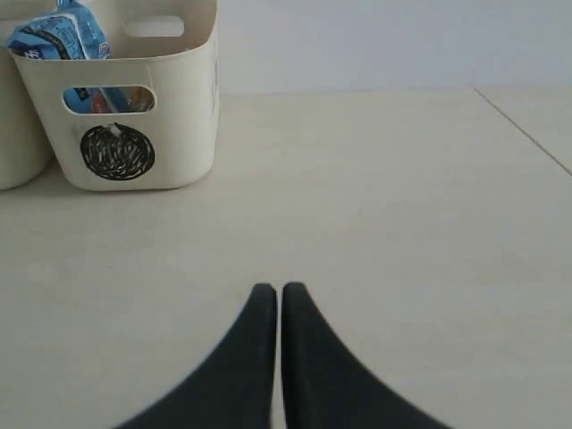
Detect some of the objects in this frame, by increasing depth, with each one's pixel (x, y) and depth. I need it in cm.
1. blue snack bag: [71, 31], 41.4 cm
2. white plastic basket: [171, 145], 43.2 cm

